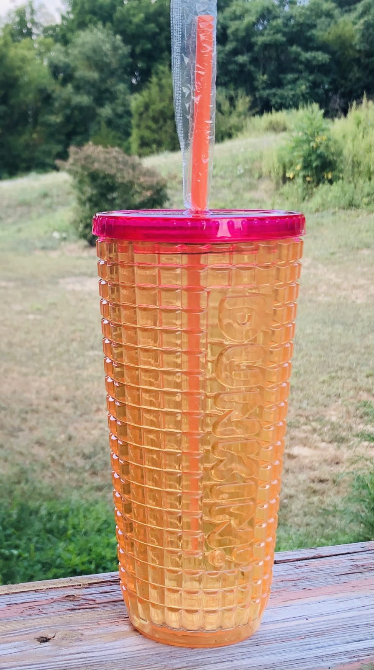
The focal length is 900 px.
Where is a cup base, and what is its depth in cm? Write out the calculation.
Location: (195, 636)
Edges: (134, 626), (250, 636)
Size in pixels = √((250 - 134)² + (636 - 626)²) = 116 px
Physical size ≈ 6.1 cm
Depth = focal length · physical size / size in pixels = 900 · 6.1 / 116 = 47.3 cm
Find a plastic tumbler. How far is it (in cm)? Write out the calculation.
Location: (196, 411)
Edges: (193, 646), (203, 214)
Size in pixels = √((203 - 193)² + (646 - 214)²) = 432 px
Physical size ≈ 20.9 cm
Depth = focal length · physical size / size in pixels = 900 · 20.9 / 432 = 43.5 cm
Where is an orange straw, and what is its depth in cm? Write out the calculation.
Location: (201, 112)
Edges: (197, 211), (205, 14)
Size in pixels = √((205 - 197)² + (211 - 14)²) = 197 px
Physical size ≈ 9.7 cm
Depth = focal length · physical size / size in pixels = 900 · 9.7 / 197 = 44.3 cm
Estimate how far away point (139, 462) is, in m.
0.45
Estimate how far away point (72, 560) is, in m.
0.65
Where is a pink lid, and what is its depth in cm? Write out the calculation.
Location: (198, 226)
Edges: (92, 226), (303, 226)
Size in pixels = 303 - 92 = 211 px
Physical size ≈ 9.6 cm
Depth = focal length · physical size / size in pixels = 900 · 9.6 / 211 = 40.9 cm
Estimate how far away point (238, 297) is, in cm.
42.0
